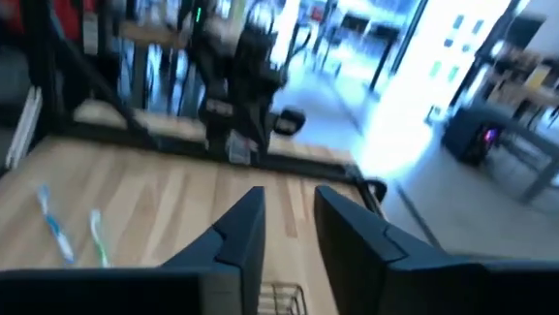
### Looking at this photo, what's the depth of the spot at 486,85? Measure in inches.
About 136.4 in.

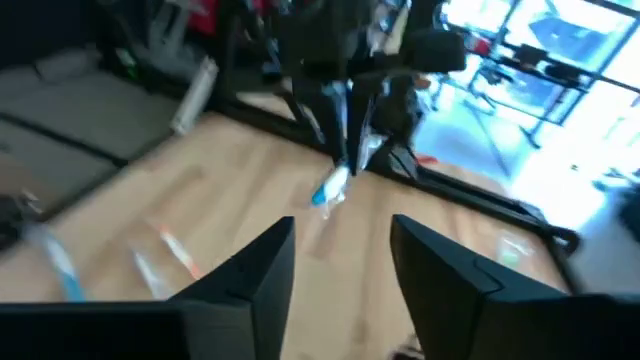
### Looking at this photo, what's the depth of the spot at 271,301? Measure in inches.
About 2.8 in.

